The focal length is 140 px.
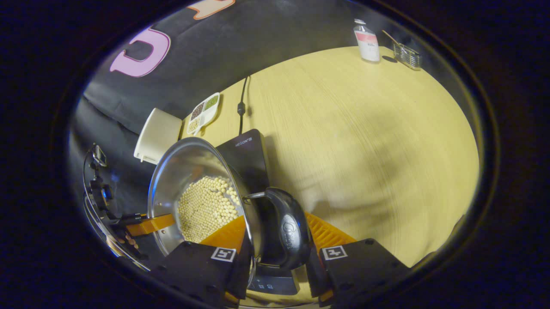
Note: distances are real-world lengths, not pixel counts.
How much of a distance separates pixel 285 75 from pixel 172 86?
1.503 feet

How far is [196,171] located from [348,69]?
47.8cm

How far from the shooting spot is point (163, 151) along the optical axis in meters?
0.408

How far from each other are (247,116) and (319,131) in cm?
19.4

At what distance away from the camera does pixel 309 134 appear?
9.99 inches

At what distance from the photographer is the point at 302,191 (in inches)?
8.71

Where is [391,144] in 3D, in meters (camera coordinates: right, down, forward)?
(0.205, -0.026, 0.177)

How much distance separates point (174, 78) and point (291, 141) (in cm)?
54.2

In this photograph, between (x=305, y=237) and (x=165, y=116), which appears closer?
(x=305, y=237)

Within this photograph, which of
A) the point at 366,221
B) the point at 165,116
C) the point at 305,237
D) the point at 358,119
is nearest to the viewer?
the point at 305,237

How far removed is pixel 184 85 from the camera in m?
0.400

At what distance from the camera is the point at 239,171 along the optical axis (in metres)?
0.220

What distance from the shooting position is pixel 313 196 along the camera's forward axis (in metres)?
0.211

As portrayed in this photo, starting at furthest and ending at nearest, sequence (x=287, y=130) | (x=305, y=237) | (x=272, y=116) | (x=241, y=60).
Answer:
(x=241, y=60) → (x=272, y=116) → (x=287, y=130) → (x=305, y=237)

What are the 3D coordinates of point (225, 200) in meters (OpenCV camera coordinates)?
(-0.083, 0.082, 0.213)

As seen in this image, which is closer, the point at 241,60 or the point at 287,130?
the point at 287,130

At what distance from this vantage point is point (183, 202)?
0.820 ft

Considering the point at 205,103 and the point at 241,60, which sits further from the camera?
the point at 205,103

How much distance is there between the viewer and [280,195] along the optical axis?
4.63 inches

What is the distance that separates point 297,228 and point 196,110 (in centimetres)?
57.3

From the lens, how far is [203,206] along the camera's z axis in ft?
0.739

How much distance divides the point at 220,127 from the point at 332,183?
0.339m

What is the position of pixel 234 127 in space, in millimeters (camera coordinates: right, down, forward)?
(-106, -93, 348)
